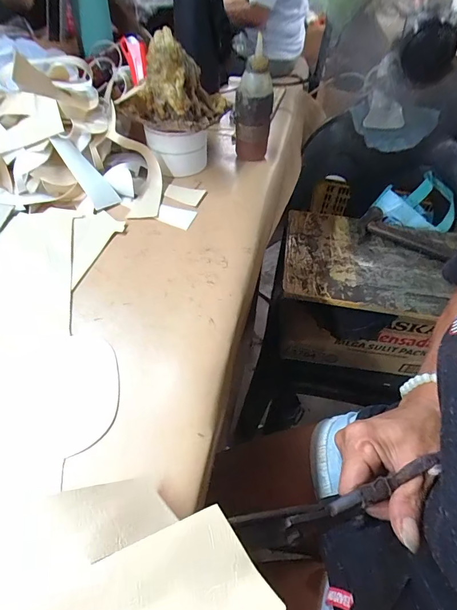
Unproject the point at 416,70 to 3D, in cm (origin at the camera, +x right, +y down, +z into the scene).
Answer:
(28.3, -35.2, 53.7)

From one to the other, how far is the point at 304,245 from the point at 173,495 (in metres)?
0.526

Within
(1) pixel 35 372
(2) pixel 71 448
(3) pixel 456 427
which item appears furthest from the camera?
(1) pixel 35 372

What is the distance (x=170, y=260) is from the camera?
1.264ft

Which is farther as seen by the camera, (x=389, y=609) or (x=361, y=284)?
(x=361, y=284)

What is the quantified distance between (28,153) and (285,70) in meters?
1.688

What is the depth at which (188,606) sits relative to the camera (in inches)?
6.05

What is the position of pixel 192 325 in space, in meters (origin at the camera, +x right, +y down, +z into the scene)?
(-0.032, 0.019, 0.325)

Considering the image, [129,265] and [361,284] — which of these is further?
[361,284]

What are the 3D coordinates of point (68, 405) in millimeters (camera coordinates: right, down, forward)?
(-122, 77, 273)

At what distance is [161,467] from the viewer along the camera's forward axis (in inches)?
9.51

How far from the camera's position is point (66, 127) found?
17.50 inches

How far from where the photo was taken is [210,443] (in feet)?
0.842

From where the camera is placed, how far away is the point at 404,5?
196.8 centimetres

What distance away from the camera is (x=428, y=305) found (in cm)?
56.7

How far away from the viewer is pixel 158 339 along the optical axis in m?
0.316

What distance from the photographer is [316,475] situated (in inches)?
15.23

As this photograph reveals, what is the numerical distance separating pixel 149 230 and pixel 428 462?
347 mm

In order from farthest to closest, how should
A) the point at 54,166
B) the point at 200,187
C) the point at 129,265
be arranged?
the point at 200,187 > the point at 54,166 > the point at 129,265

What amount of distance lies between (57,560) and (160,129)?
0.441 metres

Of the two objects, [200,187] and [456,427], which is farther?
[200,187]

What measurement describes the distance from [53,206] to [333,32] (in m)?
2.377

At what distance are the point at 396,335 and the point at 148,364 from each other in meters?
0.498
